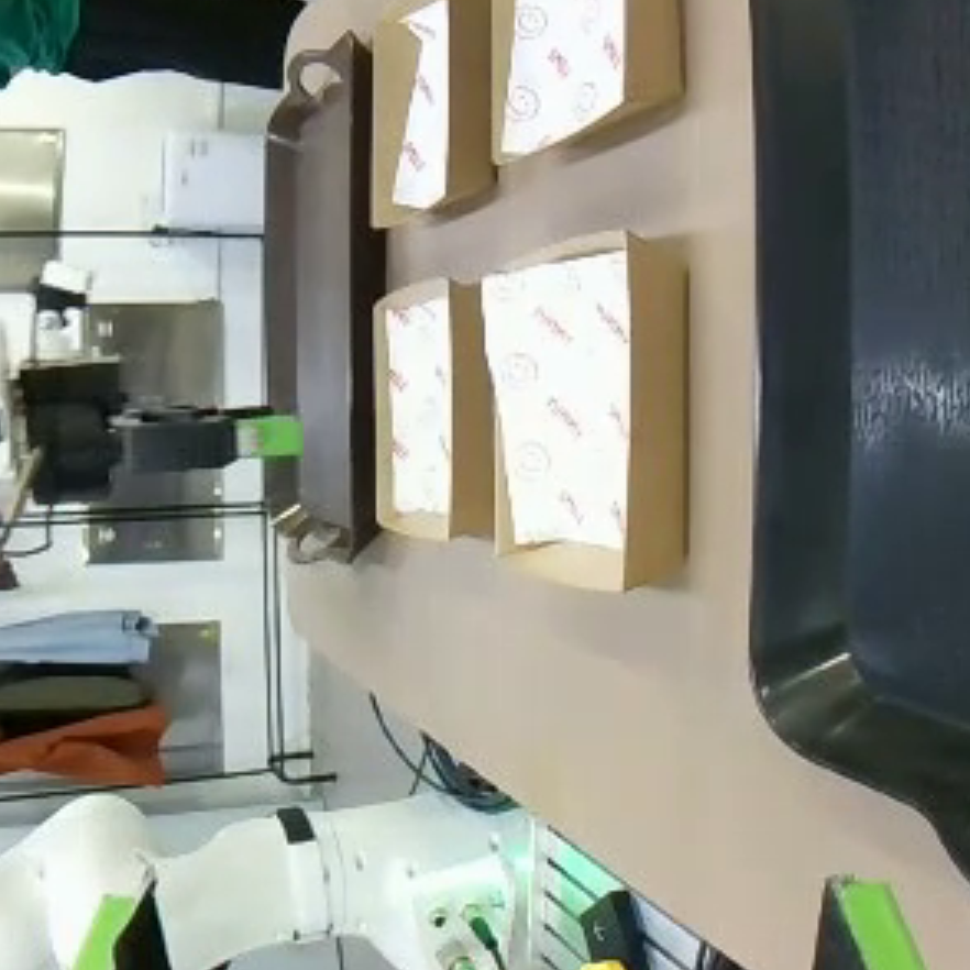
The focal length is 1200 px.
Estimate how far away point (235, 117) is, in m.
3.892
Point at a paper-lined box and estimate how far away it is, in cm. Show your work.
Pixel: (582, 321)
Endpoints: (583, 242), (583, 585)
Size in the image = 585 − 242 = 343 px
Real size ≈ 14.8 cm
Depth = focal length × real size ÷ size in the image = 1200 × 14.8 ÷ 343 = 51.8 cm
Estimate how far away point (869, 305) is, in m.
0.354
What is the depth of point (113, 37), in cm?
246.0
